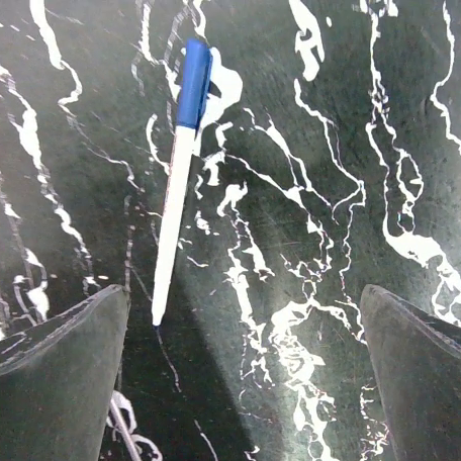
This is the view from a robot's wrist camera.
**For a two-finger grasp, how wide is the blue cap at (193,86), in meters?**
0.015 meters

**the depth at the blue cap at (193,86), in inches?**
8.4 inches

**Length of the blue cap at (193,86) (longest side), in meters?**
0.044 meters

